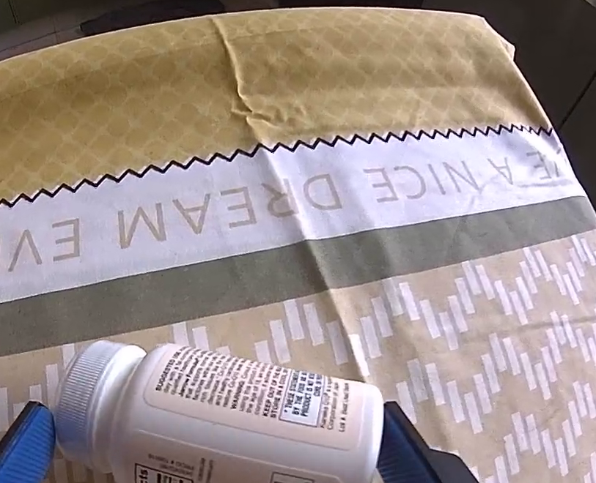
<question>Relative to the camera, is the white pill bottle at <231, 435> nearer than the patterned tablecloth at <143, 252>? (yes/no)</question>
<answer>yes</answer>
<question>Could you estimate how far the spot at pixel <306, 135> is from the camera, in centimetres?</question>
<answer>roughly 20.9 centimetres</answer>
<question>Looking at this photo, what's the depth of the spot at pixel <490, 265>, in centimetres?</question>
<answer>roughly 19.1 centimetres</answer>
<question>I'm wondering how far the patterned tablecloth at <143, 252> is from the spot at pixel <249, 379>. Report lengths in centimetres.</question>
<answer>roughly 8.2 centimetres</answer>
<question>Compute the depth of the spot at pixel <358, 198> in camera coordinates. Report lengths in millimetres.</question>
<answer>roughly 195 millimetres</answer>
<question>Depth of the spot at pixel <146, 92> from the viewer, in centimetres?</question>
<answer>roughly 19.7 centimetres</answer>
